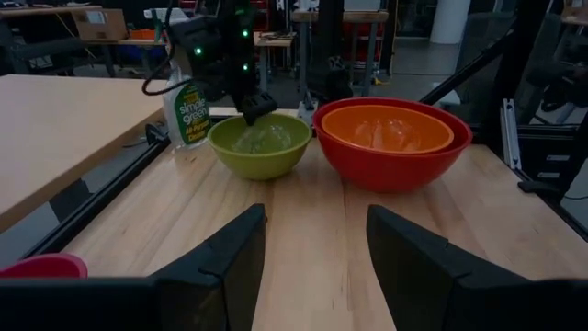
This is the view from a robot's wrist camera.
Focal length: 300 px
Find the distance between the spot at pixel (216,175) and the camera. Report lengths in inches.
22.2
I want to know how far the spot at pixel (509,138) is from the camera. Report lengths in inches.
24.0
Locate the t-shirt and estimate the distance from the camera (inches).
not in view
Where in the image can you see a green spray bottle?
(188,112)
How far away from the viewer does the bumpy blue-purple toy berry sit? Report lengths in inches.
not found
